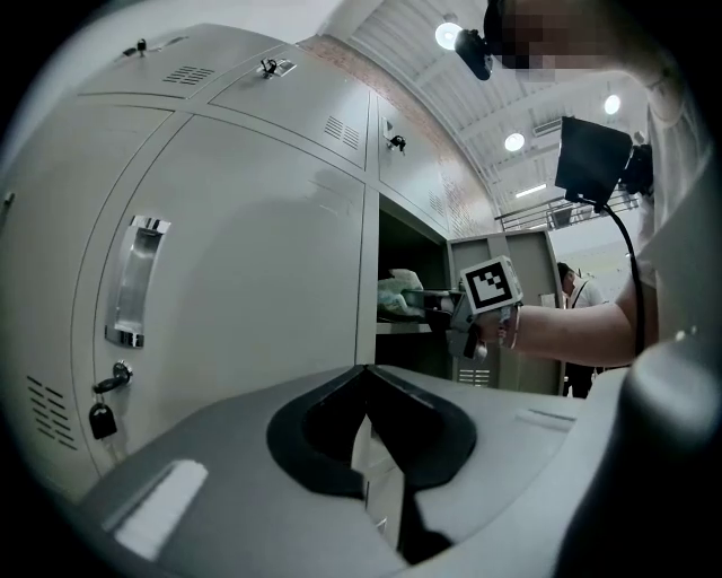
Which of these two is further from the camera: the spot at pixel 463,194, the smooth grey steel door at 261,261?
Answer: spot at pixel 463,194
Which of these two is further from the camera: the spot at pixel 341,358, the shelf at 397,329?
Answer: shelf at 397,329
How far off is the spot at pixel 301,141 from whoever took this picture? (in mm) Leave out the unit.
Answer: 185
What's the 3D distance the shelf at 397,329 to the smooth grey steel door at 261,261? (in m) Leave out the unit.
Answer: 0.247
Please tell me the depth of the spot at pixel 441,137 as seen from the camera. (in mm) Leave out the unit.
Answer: 2239
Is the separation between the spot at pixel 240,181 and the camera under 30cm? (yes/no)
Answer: yes
